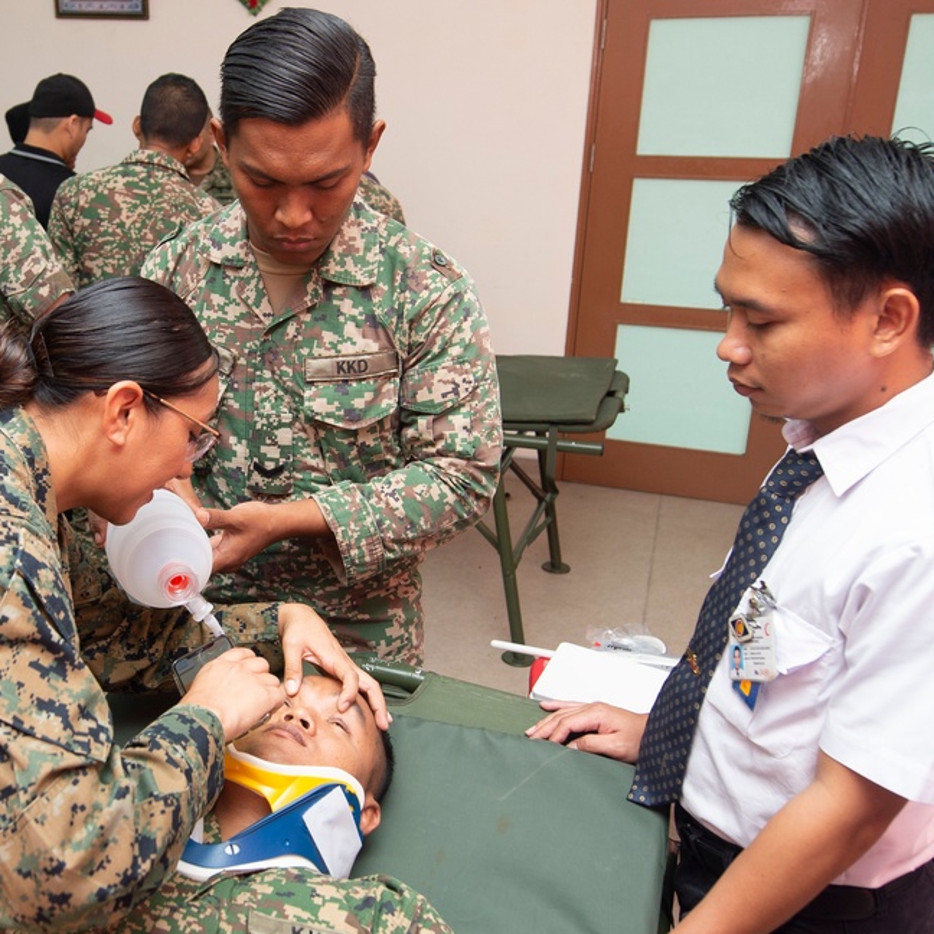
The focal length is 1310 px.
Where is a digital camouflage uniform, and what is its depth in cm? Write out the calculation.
Position in the image: (343, 415)
Opposite edges: (239, 208), (399, 657)
Size in pixels = √((399 − 239)² + (657 − 208)²) = 477 px
Actual size ≈ 61.7 cm
Distance = focal length × actual size / size in pixels = 1310 × 61.7 / 477 = 169.4 cm
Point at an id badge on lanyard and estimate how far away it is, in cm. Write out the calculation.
Position in the image: (753, 642)
Opposite edges: (750, 706), (760, 580)
Size in pixels = √((760 − 750)² + (706 − 580)²) = 126 px
Actual size ≈ 12.5 cm
Distance = focal length × actual size / size in pixels = 1310 × 12.5 / 126 = 130.0 cm
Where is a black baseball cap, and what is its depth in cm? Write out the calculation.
Position in the image: (64, 100)
Opposite edges: (9, 110), (111, 117)
Size in pixels = √((111 − 9)² + (117 − 110)²) = 102 px
Actual size ≈ 27.4 cm
Distance = focal length × actual size / size in pixels = 1310 × 27.4 / 102 = 351.9 cm
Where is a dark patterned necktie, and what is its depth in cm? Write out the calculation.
Position in the image: (715, 632)
Opposite edges: (637, 802), (796, 453)
Size in pixels = √((796 − 637)² + (802 − 453)²) = 384 px
Actual size ≈ 40.4 cm
Distance = focal length × actual size / size in pixels = 1310 × 40.4 / 384 = 137.8 cm
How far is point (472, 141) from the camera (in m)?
4.083
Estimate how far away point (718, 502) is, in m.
4.134
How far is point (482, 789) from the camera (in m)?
1.547
